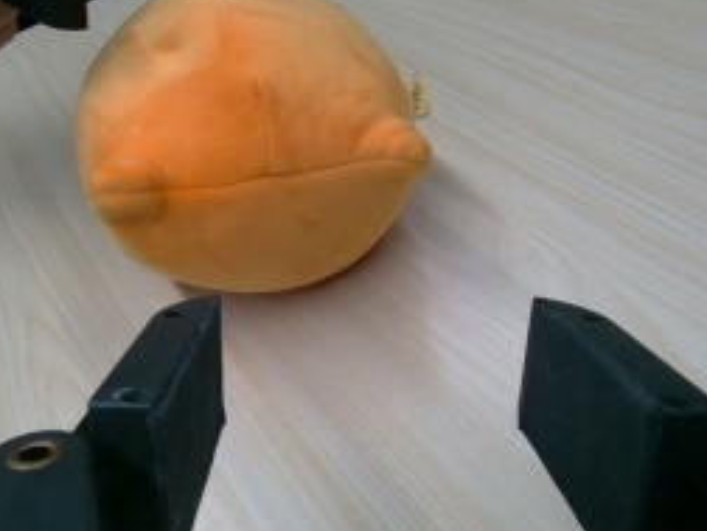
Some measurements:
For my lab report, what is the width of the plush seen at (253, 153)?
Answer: Something like 11.4 centimetres.
